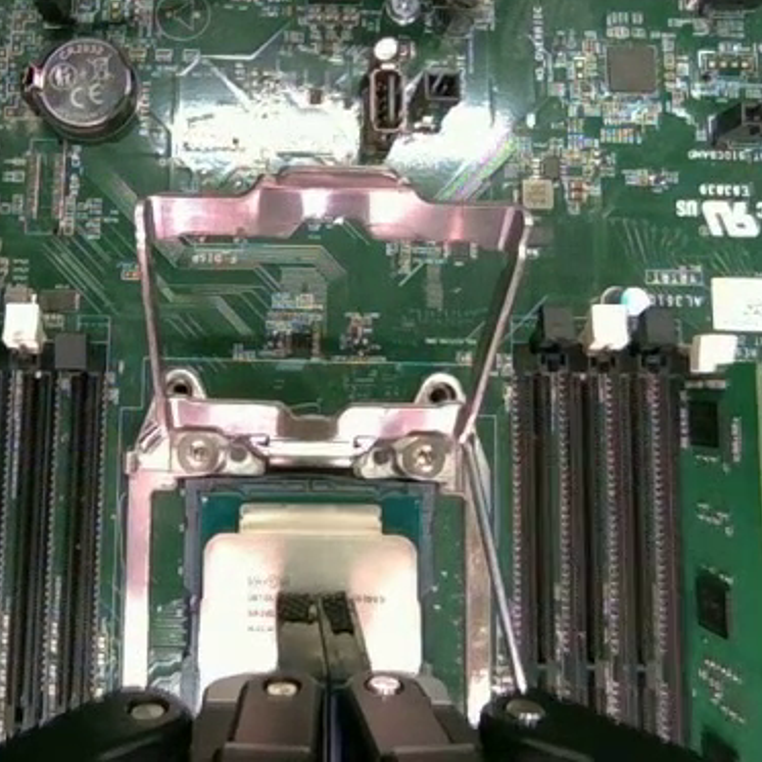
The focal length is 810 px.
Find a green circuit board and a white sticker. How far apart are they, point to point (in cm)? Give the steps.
Green circuit board: at (597, 82), depth ≈ 18.3 cm
White sticker: at (742, 301), depth ≈ 17.6 cm
Offset across the image ≈ 5.8 cm
Depth offset = 18.3 - 17.6 = 0.7 cm
Total distance = √(offset across the image² + depth offset²) = √(5.8² + 0.7²) = 5.8 cm
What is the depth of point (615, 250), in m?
0.178
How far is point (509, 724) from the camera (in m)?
0.091
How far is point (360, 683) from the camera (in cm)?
10.6
